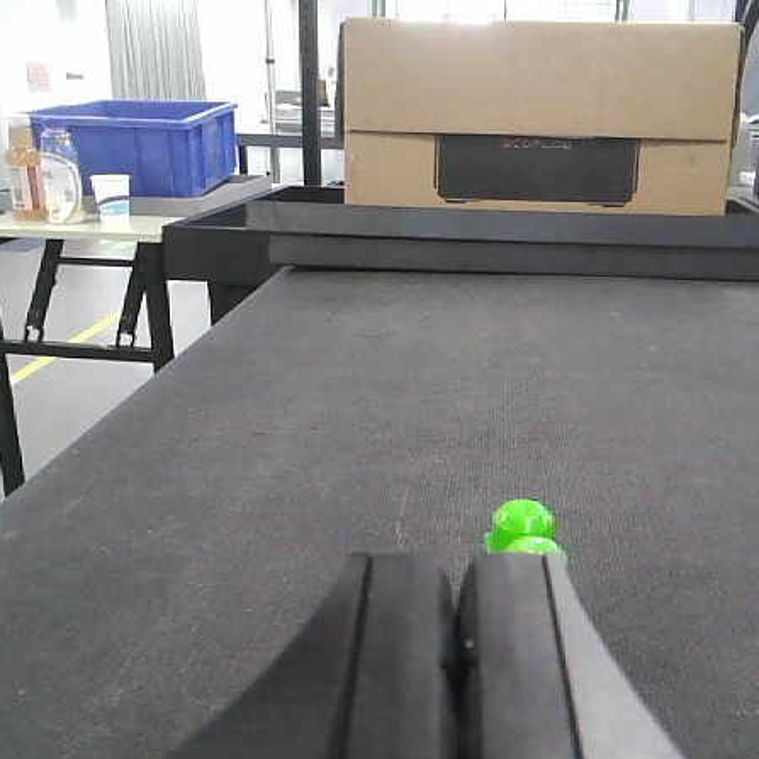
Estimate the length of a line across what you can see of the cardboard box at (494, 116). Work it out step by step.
Actual span ≈ 46.5 cm
Endpoints: (344, 114), (738, 120)
Span in pixels = √((738 - 344)² + (120 - 114)²) = 394 px
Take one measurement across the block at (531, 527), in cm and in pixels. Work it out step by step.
Actual span ≈ 2.8 cm
Endpoints: (491, 527), (556, 527)
Span in pixels = 556 - 491 = 65 px
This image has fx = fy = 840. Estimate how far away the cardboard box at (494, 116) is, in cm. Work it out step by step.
Depth = focal length × actual span / span in pixels = 840 × 46.5 / 394 = 99.1 cm
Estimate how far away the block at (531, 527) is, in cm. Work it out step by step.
Depth = focal length × actual span / span in pixels = 840 × 2.8 / 65 = 36.2 cm
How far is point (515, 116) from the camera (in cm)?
98.1
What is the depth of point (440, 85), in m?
0.976
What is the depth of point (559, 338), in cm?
79.0
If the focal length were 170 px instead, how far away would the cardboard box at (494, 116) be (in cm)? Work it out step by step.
Depth = focal length × actual span / span in pixels = 170 × 46.5 / 394 = 20.1 cm
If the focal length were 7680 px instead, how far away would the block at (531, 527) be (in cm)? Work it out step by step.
Depth = focal length × actual span / span in pixels = 7680 × 2.8 / 65 = 330.8 cm
